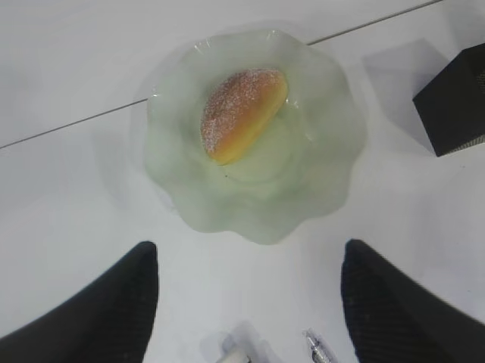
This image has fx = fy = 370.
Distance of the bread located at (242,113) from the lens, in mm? about 361 millimetres
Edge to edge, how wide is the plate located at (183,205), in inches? about 8.4 inches
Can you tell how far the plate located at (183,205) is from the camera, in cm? about 36.1 centimetres
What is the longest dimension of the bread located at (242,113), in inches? about 4.3 inches
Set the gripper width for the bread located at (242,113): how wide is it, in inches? about 2.5 inches
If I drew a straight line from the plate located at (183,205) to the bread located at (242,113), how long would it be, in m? about 0.106 metres
